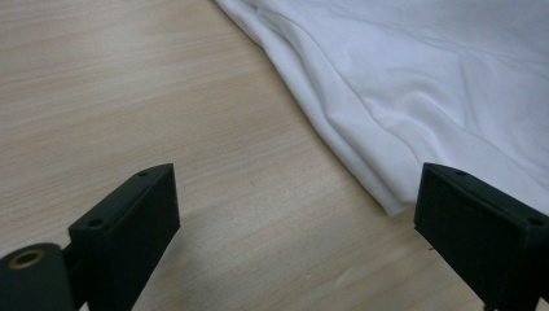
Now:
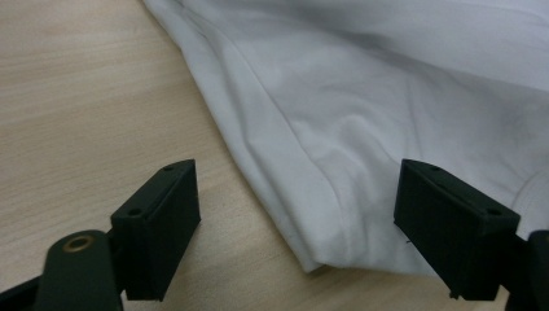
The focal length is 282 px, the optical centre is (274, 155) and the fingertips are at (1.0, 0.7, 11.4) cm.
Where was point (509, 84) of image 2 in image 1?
out of view
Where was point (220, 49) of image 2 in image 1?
[297, 40]
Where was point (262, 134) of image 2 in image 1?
[339, 109]
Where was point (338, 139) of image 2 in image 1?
[406, 111]
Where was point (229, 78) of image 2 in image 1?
[307, 64]
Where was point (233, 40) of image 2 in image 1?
[308, 32]
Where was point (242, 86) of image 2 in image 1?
[320, 70]
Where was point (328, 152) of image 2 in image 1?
[398, 122]
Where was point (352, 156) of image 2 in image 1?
[420, 123]
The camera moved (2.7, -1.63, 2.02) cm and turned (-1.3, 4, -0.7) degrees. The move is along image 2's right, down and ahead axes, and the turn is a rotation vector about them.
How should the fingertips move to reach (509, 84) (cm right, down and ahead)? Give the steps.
Same point in image 1: out of view, so can't triangulate
Depth ≈ 17.2 cm
Right of the camera ≈ 14.5 cm
Down from the camera ≈ -4.4 cm
From the fingertips = (right, down, depth) - fingertips = (14.5, -4.4, 17.2) - (1.0, 0.7, 11.4) = (13.5, -5.1, 5.8) cm
Between the fingers? no
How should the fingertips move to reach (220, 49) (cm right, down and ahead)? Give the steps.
Same point in image 1: (297, 40)
Lens distortion: small
Without the rotation = (297, 40) rotated by (1.3, -4, 0.7) degrees = (279, 33)
Parallax in x = 279 - 220 = 59 px
Pixels from centre = 279 - 274 = 5 px
Depth = (focal length · move right - pixels from centre · move ahead) / parallax = (282 · 2.7 - 5 · 2.02) / 59 = (761.4 - 10.1) / 59 = 751.3 / 59 = 12.7 cm
Right of the camera = (x - centre x) · depth / focal length = (220 - 274) · 12.7 / 282 = -2.4 cm
Down from the camera = (y - centre y) · depth / focal length = (49 - 155) · 12.7 / 282 = -4.8 cm
From the fingertips = (right, down, depth) - fingertips = (-2.4, -4.8, 12.7) - (1.0, 0.7, 11.4) = (-3.4, -5.5, 1.3) cm
Between the fingers? no
